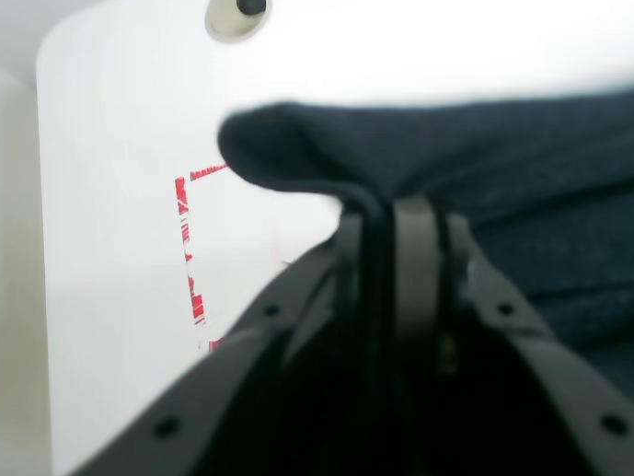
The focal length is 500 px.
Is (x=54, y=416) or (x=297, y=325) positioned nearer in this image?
(x=297, y=325)

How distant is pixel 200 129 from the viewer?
1.595ft

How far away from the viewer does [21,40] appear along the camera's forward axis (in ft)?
2.125

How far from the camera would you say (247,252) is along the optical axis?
0.425 metres

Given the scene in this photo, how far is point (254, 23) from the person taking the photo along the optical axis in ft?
1.626

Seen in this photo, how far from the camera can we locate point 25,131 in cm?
68.0

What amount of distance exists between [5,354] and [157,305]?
26.4 cm

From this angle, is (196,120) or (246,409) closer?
(246,409)

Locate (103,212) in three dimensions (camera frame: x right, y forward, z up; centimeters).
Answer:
(-19.5, 50.6, 2.3)

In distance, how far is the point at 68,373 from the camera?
47.0cm

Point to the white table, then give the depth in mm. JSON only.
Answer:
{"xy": [110, 156], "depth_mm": 523}

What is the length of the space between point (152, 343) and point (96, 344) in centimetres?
5.9

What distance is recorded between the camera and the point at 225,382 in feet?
0.238

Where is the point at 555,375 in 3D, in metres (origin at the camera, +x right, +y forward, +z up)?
(0.034, 0.065, -0.019)

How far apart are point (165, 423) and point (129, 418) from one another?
0.405 meters

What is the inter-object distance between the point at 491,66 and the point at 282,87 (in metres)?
0.183

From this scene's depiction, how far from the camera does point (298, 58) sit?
1.514 feet
